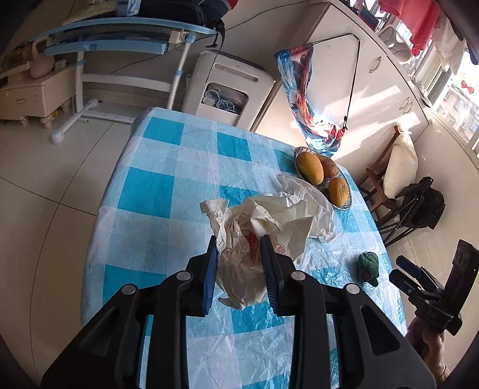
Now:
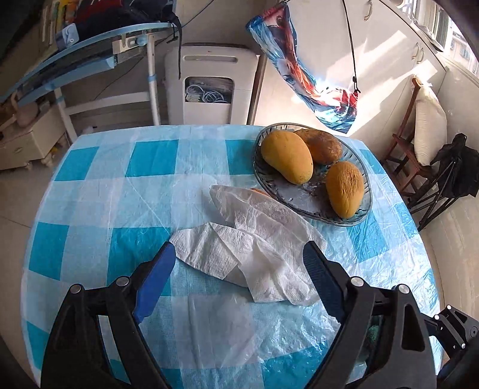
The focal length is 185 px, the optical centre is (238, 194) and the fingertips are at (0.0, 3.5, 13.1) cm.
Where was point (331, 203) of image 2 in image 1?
[330, 198]
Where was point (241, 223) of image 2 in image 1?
[297, 195]
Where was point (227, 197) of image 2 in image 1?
[289, 181]
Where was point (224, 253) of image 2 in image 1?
[292, 206]
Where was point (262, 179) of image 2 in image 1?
[301, 177]
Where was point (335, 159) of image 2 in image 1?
[333, 175]
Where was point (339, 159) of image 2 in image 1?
[335, 175]
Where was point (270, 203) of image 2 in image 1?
[311, 187]
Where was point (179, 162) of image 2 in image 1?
[252, 155]
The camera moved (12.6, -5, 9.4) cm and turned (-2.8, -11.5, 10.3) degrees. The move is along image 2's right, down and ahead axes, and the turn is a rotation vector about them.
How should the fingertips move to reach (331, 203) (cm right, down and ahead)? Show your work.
Match in image 1: (330, 198)
Lens distortion: too large to triangulate
Depth by eye ≈ 16.1 cm
Right of the camera ≈ 8.9 cm
Down from the camera ≈ 0.8 cm
Offset = (right, down, depth) - fingertips = (8.9, 0.8, 16.1) - (0.0, 3.5, 13.1) = (8.9, -2.7, 3.0) cm
Between the fingers? no
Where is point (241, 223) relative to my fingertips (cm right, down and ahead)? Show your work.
Match in image 1: (297, 195)
Lens distortion: small
With the camera's turn undone = (297, 195) rotated by (2.8, 11.5, -10.3) degrees = (340, 171)
Shift in x = 340 - 241 = 99 px
Pixels from centre = 340 - 238 = 102 px
Depth = (focal length · move right - pixels from centre · move ahead) / shift = (185 · 12.6 - 102 · 9.4) / 99 = (2331 - 958.8) / 99 = 1372.2 / 99 = 13.9 cm
Right of the camera = (x - centre x) · depth / focal length = (241 - 238) · 13.9 / 185 = 0.2 cm
Down from the camera = (y - centre y) · depth / focal length = (223 - 194) · 13.9 / 185 = 2.2 cm
Offset = (right, down, depth) - fingertips = (0.2, 2.2, 13.9) - (0.0, 3.5, 13.1) = (0.2, -1.3, 0.8) cm
Between the fingers? maybe
